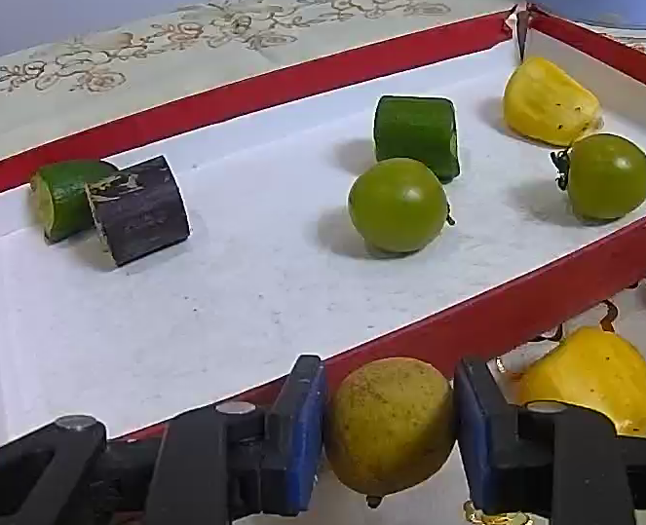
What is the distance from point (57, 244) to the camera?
301 millimetres

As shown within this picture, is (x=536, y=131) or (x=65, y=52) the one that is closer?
(x=536, y=131)

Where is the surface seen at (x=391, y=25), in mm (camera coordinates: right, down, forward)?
(46, -163, 484)

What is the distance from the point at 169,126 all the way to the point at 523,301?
196mm

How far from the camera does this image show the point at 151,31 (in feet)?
1.689

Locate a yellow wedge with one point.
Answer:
(601, 394)

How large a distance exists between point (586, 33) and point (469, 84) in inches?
2.75

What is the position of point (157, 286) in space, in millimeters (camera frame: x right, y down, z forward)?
(-62, 10, 270)

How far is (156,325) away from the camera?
9.97 inches

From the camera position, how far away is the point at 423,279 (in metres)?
0.260

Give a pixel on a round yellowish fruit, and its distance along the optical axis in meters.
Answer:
[389,426], 0.130 meters

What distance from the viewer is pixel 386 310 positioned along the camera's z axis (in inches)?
9.74

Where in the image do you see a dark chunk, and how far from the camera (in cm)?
(138,211), 26.7 cm

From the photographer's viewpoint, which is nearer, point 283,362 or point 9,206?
point 283,362

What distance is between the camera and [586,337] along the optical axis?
194 millimetres

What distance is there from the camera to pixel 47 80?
0.450m

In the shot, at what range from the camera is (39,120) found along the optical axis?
1.335 ft

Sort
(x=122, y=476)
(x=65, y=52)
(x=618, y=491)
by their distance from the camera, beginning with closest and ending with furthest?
(x=618, y=491), (x=122, y=476), (x=65, y=52)

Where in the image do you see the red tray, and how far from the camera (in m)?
(601, 278), 0.222 m

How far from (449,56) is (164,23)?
0.250 meters

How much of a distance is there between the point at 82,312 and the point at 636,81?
0.274 meters
